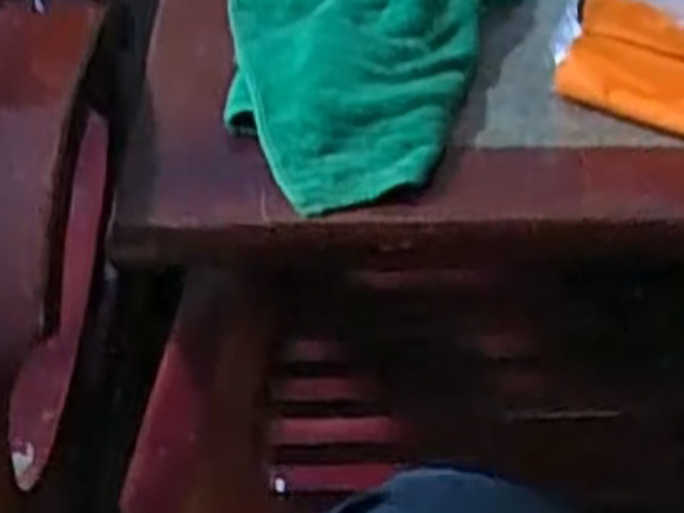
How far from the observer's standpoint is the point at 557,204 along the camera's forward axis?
2.096 feet

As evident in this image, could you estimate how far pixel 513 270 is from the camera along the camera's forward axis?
684 mm

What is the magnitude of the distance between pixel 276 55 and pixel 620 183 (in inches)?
8.37

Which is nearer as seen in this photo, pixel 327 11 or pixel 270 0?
pixel 327 11

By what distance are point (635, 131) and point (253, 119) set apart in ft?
0.715

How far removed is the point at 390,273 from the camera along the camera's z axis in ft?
2.215

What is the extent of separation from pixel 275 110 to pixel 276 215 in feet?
0.278

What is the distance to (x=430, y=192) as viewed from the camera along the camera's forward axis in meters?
0.627

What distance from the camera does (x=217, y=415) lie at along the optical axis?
29.64 inches

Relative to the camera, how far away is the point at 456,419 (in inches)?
40.02

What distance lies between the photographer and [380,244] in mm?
635

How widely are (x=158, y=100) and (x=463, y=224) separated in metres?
0.256

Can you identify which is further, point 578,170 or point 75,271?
point 75,271

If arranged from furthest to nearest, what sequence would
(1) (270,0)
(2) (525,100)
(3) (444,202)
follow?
(1) (270,0), (2) (525,100), (3) (444,202)

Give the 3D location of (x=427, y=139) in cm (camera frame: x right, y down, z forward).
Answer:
(4.6, -6.3, 66.3)

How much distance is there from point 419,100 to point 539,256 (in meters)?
0.108

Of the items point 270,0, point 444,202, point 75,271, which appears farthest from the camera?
point 75,271

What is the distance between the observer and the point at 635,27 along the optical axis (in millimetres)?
697

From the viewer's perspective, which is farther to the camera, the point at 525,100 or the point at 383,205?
the point at 525,100

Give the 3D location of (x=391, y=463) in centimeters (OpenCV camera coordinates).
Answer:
(4.0, 16.4, 97.6)

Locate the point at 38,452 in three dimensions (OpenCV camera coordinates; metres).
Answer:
(-0.176, 0.114, 0.720)

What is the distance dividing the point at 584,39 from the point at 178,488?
0.354m

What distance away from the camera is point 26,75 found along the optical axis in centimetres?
86.1
